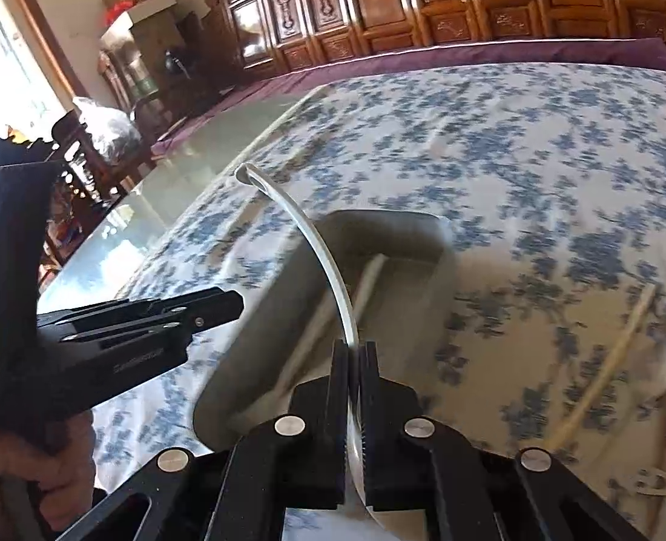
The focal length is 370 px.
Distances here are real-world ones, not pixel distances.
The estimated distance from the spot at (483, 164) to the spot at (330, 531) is thirty-six centimetres.
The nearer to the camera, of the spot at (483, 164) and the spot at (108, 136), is the spot at (483, 164).
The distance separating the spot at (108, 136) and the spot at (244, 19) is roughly ninety-two centimetres.
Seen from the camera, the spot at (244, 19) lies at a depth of one hundred forty-nine centimetres.
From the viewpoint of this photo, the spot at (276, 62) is one hundred fifty-five centimetres away.
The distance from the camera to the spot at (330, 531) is nineteen centimetres.
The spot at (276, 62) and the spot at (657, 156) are one hundred sixty-six centimetres apart.
